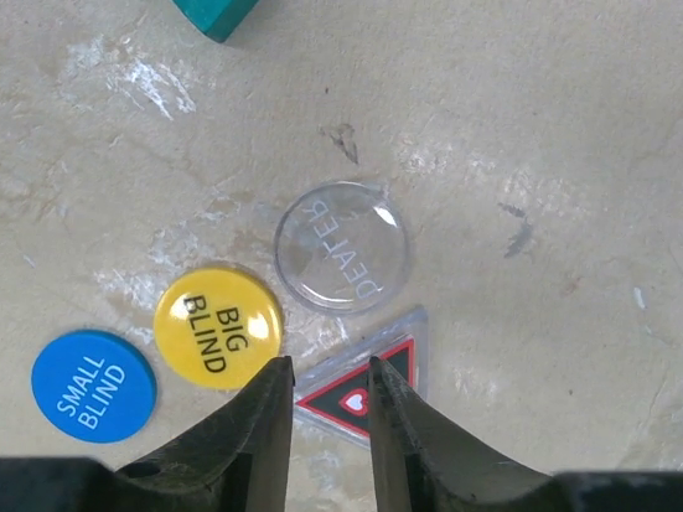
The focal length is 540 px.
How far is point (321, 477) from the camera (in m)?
0.23
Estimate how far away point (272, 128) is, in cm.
18.6
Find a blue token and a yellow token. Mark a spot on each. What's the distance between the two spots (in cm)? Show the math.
Blue token: at (92, 371), depth ≈ 21.4 cm
Yellow token: at (220, 325), depth ≈ 20.6 cm
Offset across the image ≈ 5.6 cm
Depth offset = 21.4 − 20.6 = 0.8 cm
Distance = √(offset across the image² + depth offset²) = √(5.6² + 0.8²) = 5.7 cm
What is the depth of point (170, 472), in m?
0.07
